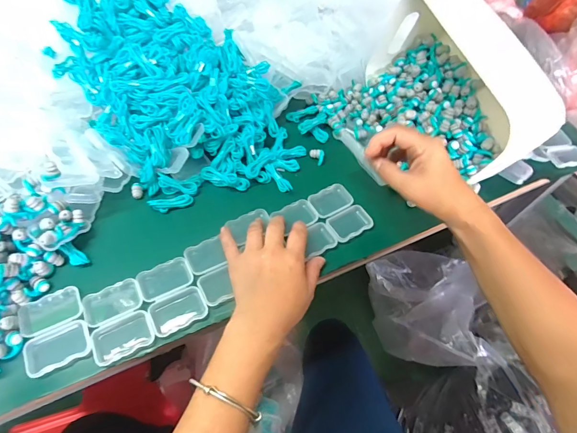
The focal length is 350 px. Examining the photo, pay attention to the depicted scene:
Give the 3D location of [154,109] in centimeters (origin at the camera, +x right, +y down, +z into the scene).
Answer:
(-16.7, -13.3, 42.5)

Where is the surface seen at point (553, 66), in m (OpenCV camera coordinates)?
(0.454, -0.257, 0.608)

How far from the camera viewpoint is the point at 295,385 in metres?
0.59

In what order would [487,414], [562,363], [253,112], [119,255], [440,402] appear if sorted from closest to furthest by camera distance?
1. [562,363]
2. [119,255]
3. [253,112]
4. [487,414]
5. [440,402]

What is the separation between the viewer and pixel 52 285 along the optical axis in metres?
0.36

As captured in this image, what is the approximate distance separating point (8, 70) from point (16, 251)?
10.35 inches

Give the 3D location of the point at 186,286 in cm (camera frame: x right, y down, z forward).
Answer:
(-10.9, 7.5, 36.7)

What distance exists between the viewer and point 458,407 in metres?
0.83

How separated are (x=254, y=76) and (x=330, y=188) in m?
0.19

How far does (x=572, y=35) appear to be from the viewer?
2.197 ft

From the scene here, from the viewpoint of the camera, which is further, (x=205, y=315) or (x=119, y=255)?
(x=119, y=255)

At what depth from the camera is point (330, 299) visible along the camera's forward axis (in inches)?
47.94

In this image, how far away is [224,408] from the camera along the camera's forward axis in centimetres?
26.9

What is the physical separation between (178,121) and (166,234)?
14.6 centimetres

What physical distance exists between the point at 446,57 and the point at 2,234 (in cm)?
59.0

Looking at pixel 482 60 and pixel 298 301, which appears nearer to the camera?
pixel 298 301

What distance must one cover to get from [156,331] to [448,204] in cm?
31.9

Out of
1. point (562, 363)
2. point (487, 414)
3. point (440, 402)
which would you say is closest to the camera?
point (562, 363)

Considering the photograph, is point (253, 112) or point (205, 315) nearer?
point (205, 315)

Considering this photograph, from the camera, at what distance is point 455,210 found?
352 millimetres

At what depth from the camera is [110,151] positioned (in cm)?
40.7

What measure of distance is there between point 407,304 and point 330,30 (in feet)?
2.68

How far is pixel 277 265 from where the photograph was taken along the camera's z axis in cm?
34.5
